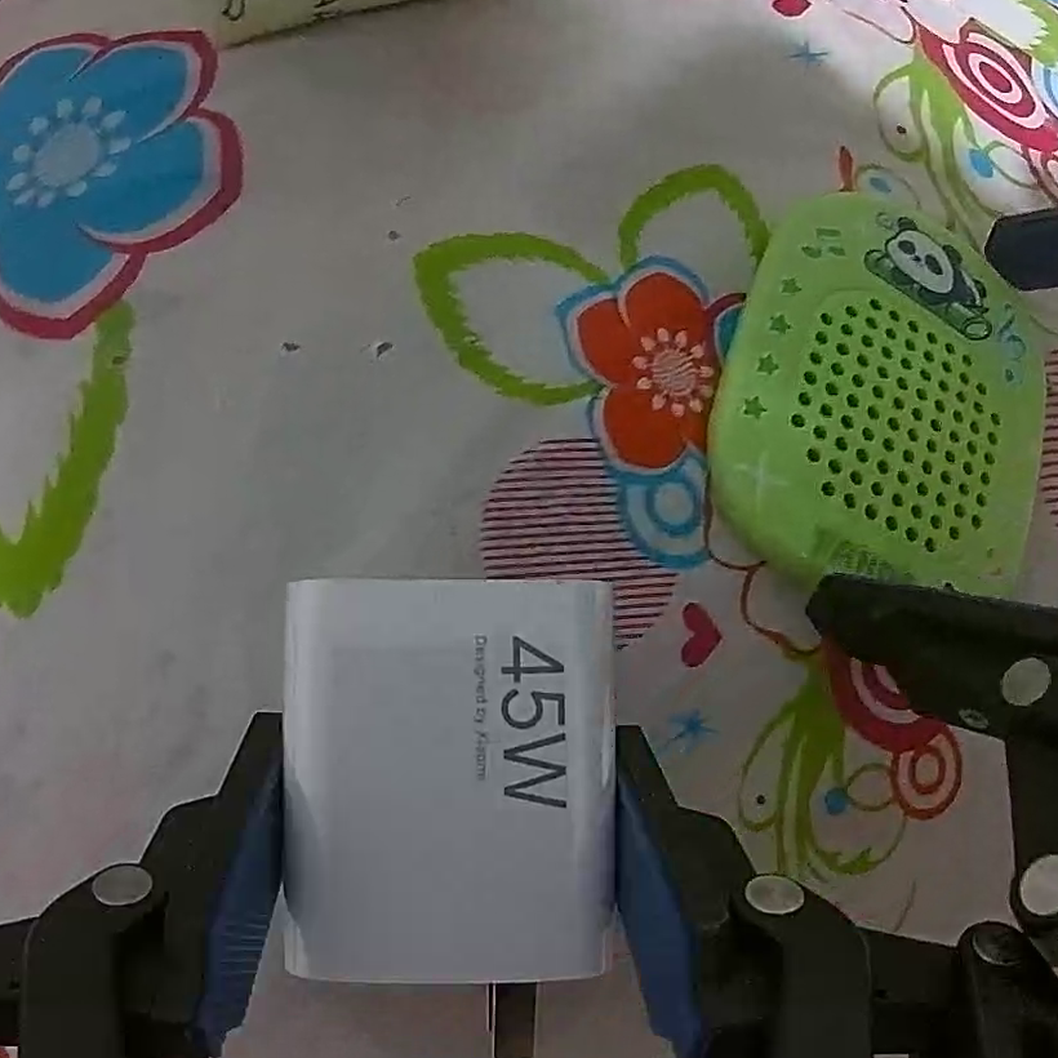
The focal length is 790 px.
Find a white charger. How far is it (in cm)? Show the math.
Pixel: (443, 712)
Edge pixels: (285, 782), (613, 782)
Span in the image = 613 − 285 = 328 px
True span ≈ 4.3 cm
Depth = focal length × true span / span in the image = 790 × 4.3 / 328 = 10.4 cm
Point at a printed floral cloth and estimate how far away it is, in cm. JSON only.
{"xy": [19, 328], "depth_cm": 14.3}
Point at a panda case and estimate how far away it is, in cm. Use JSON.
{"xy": [880, 386], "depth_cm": 13.2}
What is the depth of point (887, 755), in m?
0.125
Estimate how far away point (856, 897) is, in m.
0.119
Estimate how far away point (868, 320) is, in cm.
13.7
